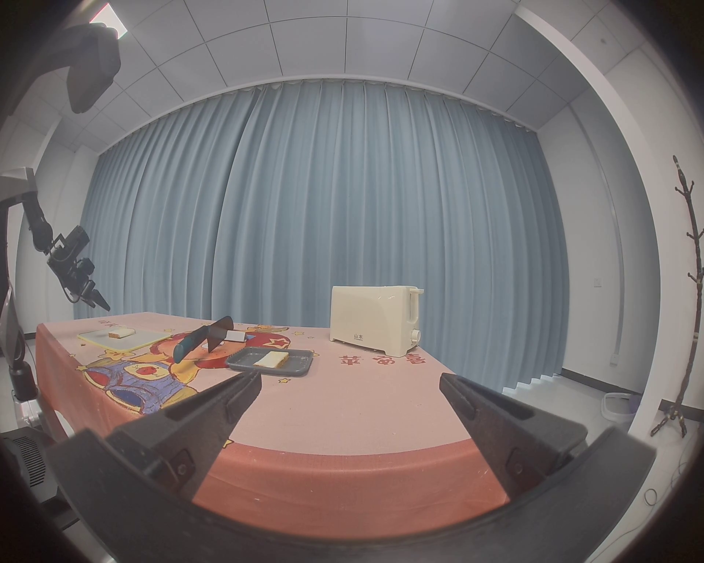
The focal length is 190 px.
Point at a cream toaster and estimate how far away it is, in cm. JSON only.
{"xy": [370, 317], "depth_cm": 45.2}
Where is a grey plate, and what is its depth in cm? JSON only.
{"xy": [299, 360], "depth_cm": 36.4}
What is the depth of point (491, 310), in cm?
126.3
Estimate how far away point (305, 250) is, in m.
1.22
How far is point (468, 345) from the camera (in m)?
1.25
